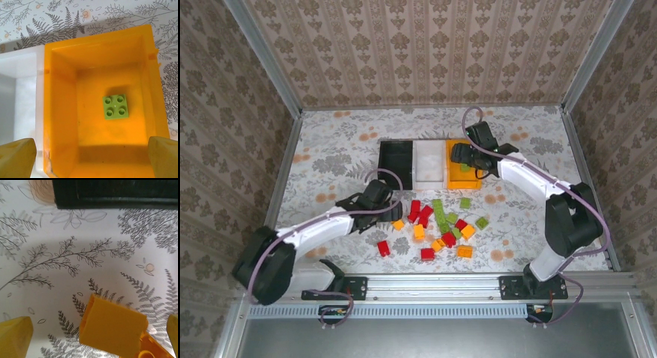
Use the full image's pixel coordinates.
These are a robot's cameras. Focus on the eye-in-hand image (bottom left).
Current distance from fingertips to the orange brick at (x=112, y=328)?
0.4 inches from the fingertips.

